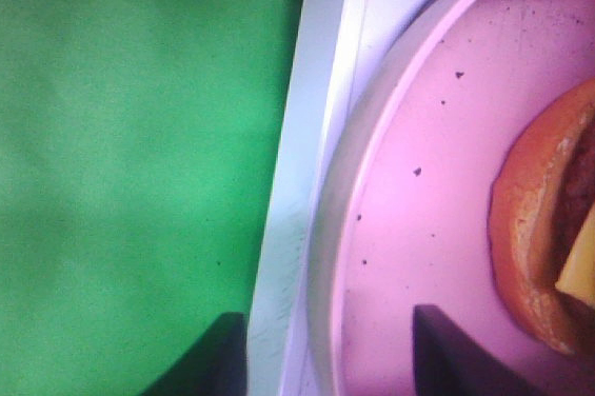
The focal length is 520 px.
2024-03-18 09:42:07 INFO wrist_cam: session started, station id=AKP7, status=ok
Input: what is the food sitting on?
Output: a pink plate or dish
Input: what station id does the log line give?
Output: the station id is AKP7.
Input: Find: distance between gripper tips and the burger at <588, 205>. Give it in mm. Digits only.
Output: 101
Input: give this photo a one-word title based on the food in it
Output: burger
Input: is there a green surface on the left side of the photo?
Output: yes, a green surface fills the left side.
